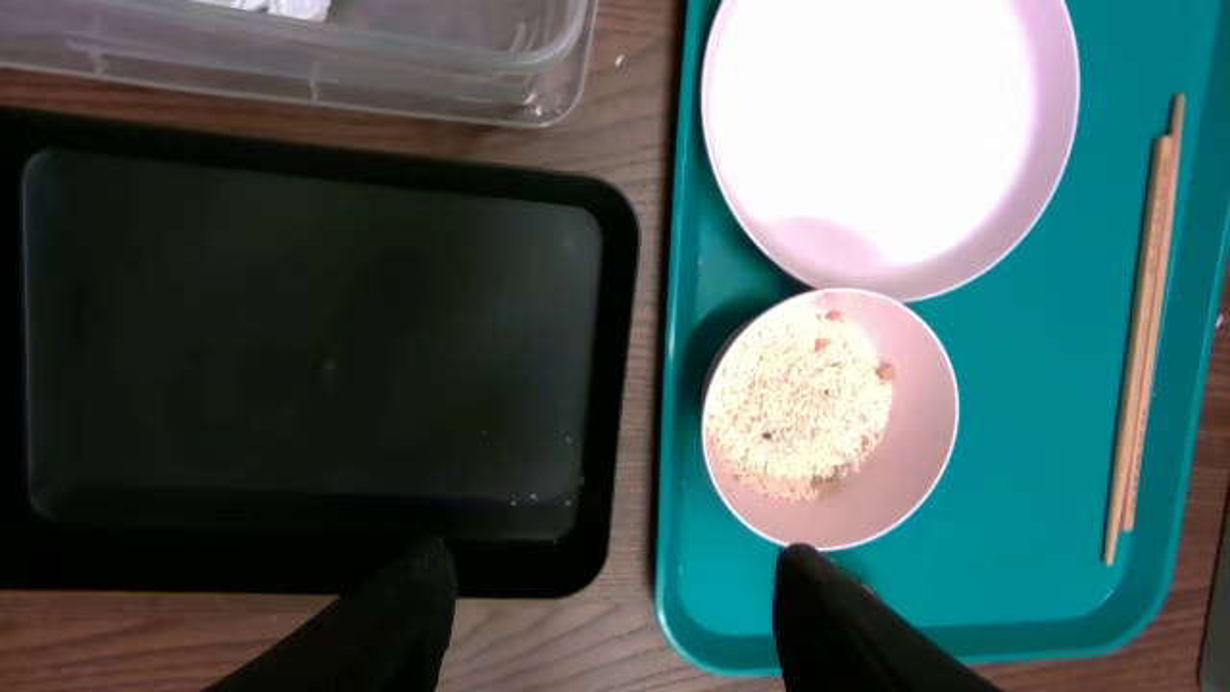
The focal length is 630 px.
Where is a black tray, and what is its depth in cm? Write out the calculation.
Position in the image: (327, 320)
Edges: (310, 591), (319, 149)
Size in pixels = sqrt((319 - 310)^2 + (591 - 149)^2) = 442 px
True size: about 20.1 cm
Depth = focal length * true size / size in pixels = 630 * 20.1 / 442 = 28.6 cm
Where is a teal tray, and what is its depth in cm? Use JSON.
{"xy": [988, 569], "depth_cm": 35.5}
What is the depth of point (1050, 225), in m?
0.328
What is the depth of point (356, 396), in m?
0.291
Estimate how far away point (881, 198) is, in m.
0.310
